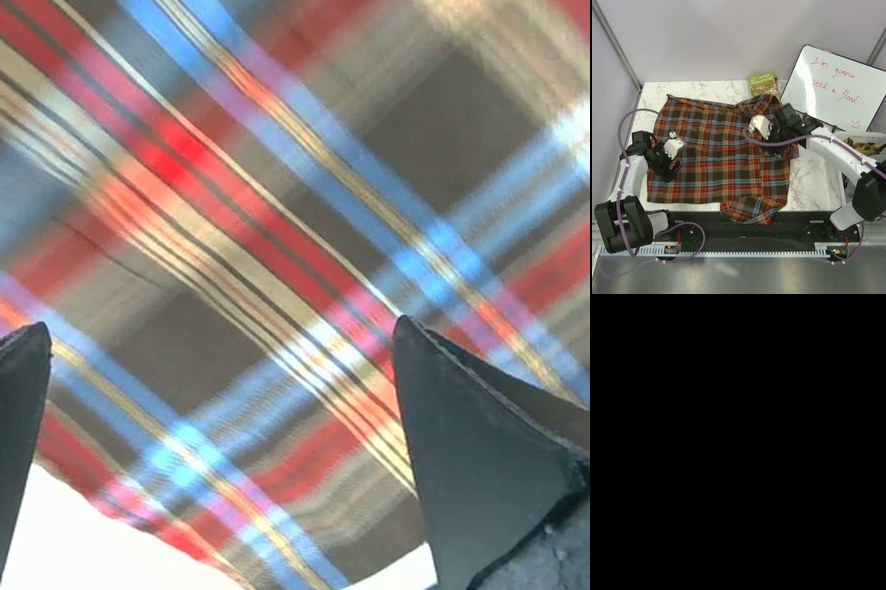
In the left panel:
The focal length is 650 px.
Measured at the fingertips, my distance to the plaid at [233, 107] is 8.1 cm.
